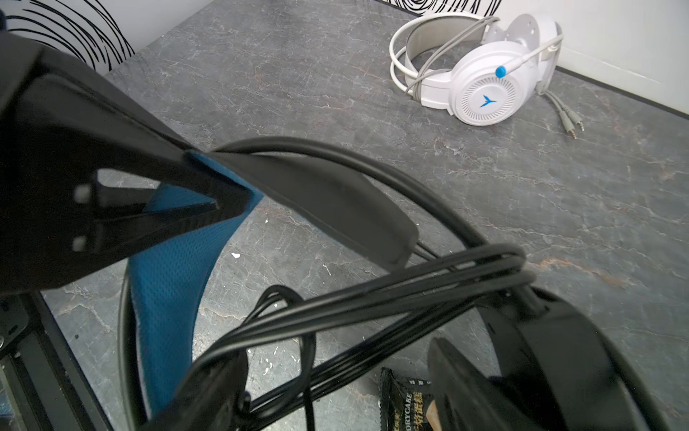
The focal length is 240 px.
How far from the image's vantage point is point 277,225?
0.313m

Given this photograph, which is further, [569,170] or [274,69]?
[274,69]

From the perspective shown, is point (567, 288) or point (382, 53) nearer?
point (567, 288)

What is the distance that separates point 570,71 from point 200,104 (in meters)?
0.621

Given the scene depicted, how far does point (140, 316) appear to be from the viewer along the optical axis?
4.54 inches

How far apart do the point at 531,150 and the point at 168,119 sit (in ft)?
1.826

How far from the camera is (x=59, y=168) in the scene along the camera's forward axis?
2.82 inches

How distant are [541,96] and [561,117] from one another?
0.046 m

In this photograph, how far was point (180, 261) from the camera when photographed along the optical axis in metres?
0.125

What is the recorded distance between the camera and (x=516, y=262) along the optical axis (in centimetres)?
7.6

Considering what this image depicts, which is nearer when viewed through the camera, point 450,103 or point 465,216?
point 465,216

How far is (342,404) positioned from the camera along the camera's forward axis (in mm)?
233

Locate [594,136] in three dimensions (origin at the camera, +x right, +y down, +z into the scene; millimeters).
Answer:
(351, -99, 328)

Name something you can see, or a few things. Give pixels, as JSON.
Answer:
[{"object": "black headset", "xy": [566, 355]}, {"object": "black cable", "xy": [372, 298]}]

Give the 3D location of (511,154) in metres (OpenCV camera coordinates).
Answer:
(0.238, -0.075, 0.327)

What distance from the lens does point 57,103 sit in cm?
6.9

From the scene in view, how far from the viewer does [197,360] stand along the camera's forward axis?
75mm

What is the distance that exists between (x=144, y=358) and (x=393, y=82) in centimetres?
43.3
